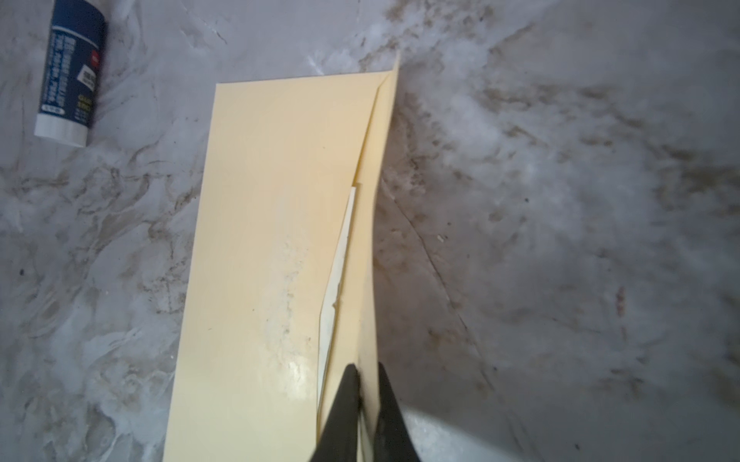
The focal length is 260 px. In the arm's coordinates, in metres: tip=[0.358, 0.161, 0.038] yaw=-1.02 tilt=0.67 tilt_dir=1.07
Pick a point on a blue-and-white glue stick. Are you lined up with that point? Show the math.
Blue-and-white glue stick: pixel (78, 20)
Where the gripper would land if it went straight down: (379, 355)
Offset right in the image ≈ -0.219 m
Offset up in the image ≈ 0.200 m
Image right, in the arm's axes = (cos(yaw), sin(yaw)) = (cos(-1.02), sin(-1.02)) = (0.523, -0.852)
Image up, in the arm's axes = (-sin(yaw), cos(yaw)) = (0.852, 0.523)
Move = offset right × image right + offset up × image up = -0.219 × (0.523, -0.852) + 0.200 × (0.852, 0.523) = (0.056, 0.291) m
New position = tip + move = (0.358, 0.161) + (0.056, 0.291) = (0.414, 0.452) m
Length of the move = √(0.056² + 0.291²) = 0.296 m
Lined up (within 0.02 m)? 0.296 ≥ 0.02, so no
